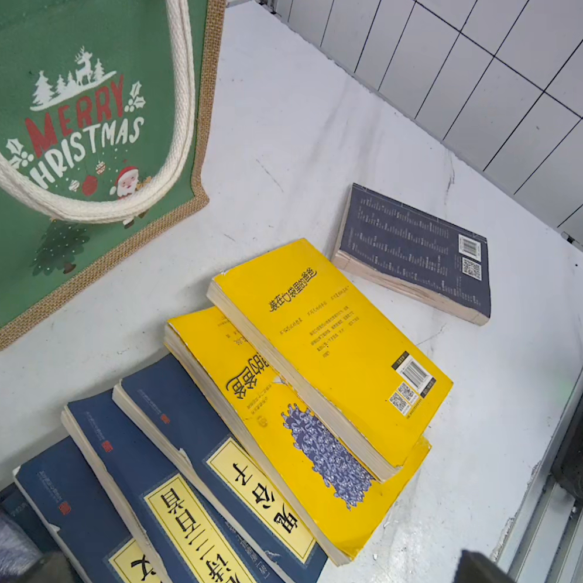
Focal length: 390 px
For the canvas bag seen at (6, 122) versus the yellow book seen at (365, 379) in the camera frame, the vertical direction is up.
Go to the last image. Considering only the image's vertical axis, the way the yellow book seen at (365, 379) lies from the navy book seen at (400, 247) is down.
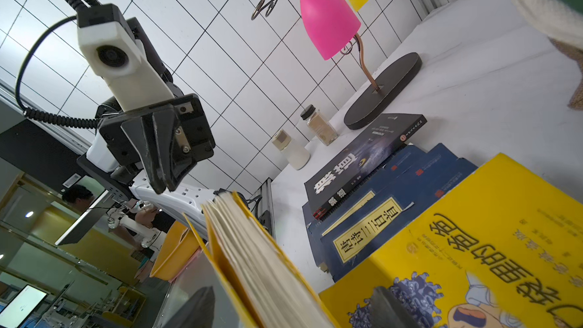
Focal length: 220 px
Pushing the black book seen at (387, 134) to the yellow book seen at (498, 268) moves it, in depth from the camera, closer
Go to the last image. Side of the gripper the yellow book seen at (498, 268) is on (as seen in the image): right
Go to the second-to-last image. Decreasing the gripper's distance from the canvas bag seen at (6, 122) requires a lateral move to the left.
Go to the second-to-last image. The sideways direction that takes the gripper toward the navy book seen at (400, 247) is right.
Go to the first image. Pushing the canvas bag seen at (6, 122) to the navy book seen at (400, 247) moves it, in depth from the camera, farther
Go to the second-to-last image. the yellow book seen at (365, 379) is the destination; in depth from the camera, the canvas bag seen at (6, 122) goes farther
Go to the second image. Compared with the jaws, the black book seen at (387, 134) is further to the right in the image.
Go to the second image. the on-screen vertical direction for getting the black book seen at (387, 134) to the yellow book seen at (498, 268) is down
